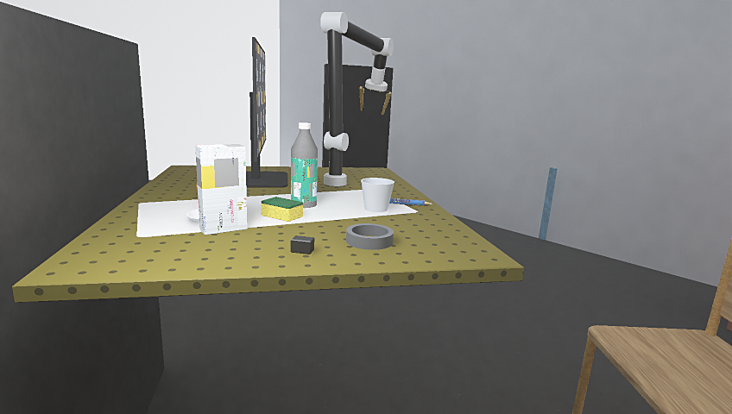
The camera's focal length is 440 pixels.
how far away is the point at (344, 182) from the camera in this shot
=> 139.8 cm
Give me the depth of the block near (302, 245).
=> 81.2 cm
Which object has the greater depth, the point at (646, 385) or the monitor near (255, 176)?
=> The monitor near (255, 176)
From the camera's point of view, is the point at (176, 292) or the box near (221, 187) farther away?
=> The box near (221, 187)
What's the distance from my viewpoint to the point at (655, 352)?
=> 129.5 cm
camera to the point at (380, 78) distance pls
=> 153.1 cm
